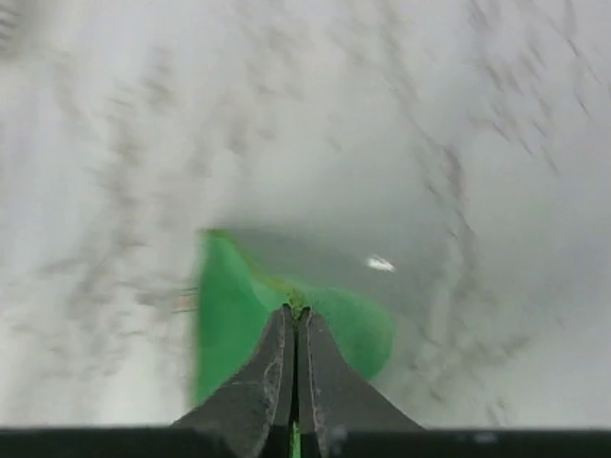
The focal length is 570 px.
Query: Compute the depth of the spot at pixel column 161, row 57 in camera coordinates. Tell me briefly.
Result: Roughly 16.5 in from the viewpoint.
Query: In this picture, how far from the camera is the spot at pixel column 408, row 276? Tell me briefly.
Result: Roughly 12.7 in from the viewpoint.
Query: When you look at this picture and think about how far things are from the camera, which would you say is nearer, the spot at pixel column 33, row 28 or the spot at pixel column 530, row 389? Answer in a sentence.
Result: It looks like the spot at pixel column 530, row 389 is nearer.
